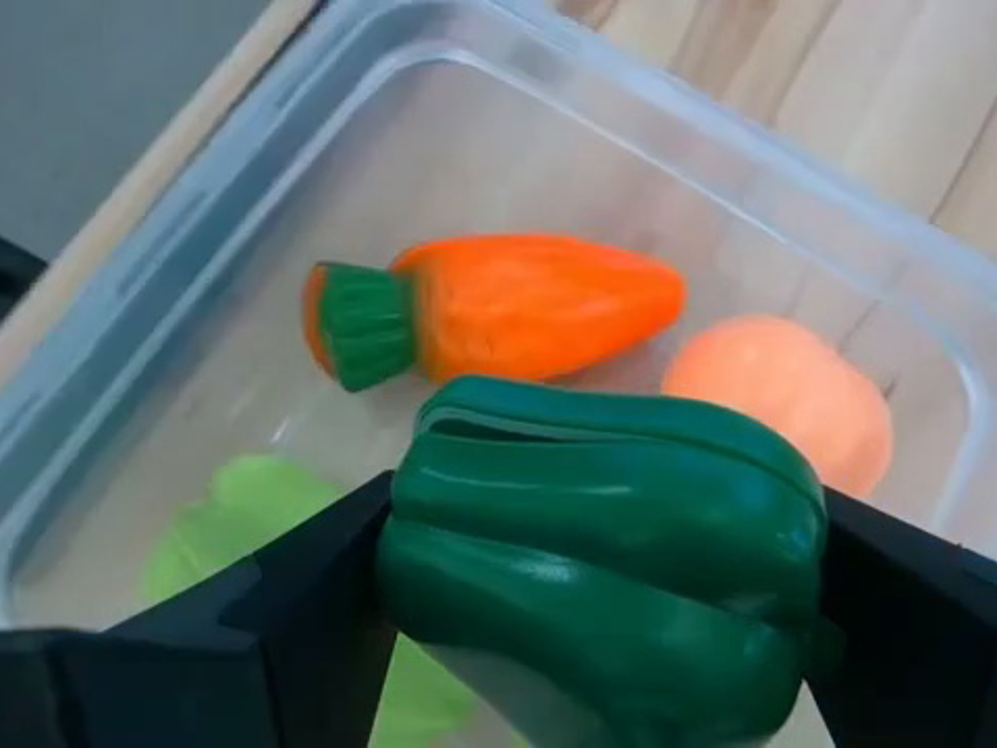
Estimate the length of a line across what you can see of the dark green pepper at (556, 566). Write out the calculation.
Real size ≈ 5.2 cm
Endpoints: (379, 548), (819, 595)
Size in pixels = √((819 − 379)² + (595 − 548)²) = 443 px
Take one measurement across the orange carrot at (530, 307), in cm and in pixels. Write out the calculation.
Real size ≈ 9.3 cm
Endpoints: (307, 320), (686, 299)
Size in pixels = √((686 − 307)² + (320 − 299)²) = 380 px
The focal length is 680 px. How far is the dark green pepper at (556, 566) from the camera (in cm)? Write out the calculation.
Depth = focal length × real size ÷ size in pixels = 680 × 5.2 ÷ 443 = 8.0 cm
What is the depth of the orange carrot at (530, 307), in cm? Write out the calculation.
Depth = focal length × real size ÷ size in pixels = 680 × 9.3 ÷ 380 = 16.6 cm
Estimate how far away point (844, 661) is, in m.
0.080
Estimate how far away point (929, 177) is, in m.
0.214
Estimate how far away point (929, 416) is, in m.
0.195
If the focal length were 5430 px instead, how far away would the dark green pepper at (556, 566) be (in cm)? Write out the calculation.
Depth = focal length × real size ÷ size in pixels = 5430 × 5.2 ÷ 443 = 63.7 cm
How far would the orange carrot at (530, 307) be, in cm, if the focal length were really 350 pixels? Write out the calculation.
Depth = focal length × real size ÷ size in pixels = 350 × 9.3 ÷ 380 = 8.6 cm
